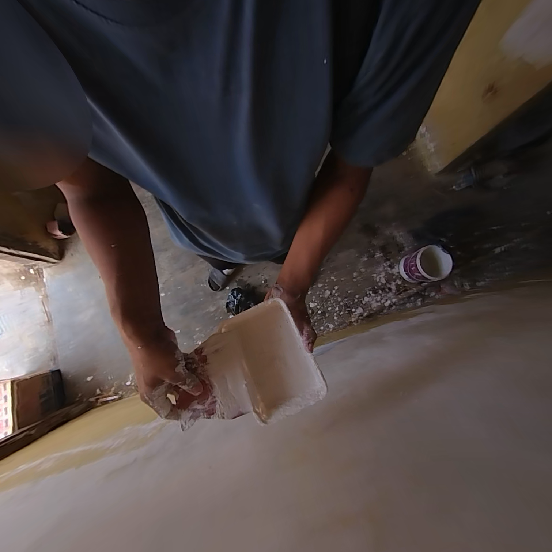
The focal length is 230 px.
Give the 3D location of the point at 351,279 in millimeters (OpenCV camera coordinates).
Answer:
(430, 20, 1325)

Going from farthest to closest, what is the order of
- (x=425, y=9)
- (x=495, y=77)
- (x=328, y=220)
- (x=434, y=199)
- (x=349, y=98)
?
(x=434, y=199)
(x=495, y=77)
(x=328, y=220)
(x=349, y=98)
(x=425, y=9)

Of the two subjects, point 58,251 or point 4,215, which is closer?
point 4,215

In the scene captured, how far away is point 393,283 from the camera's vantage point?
4.346ft

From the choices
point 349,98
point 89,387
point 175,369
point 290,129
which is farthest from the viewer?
point 89,387

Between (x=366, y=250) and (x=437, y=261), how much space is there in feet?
1.14

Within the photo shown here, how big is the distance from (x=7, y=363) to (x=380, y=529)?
1841mm

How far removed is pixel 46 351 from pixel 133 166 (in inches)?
60.35

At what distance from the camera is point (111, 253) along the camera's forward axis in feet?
1.05

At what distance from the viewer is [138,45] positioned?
15.5 cm

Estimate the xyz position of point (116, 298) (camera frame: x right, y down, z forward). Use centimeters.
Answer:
(-21.3, 3.0, 30.9)

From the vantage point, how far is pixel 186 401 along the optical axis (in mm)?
346

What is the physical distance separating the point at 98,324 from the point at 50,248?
46.6 cm

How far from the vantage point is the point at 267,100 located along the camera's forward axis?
0.610 ft

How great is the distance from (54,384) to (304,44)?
1633 mm

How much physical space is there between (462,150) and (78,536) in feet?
5.93

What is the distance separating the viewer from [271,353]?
0.39m

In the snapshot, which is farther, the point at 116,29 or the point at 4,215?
the point at 4,215

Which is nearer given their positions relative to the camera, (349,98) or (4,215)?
(349,98)

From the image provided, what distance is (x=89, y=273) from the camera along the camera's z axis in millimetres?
1280

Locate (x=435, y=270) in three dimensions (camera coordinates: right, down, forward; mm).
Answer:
(806, -27, 1168)

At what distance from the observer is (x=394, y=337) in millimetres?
827

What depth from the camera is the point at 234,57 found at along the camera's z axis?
15.9cm
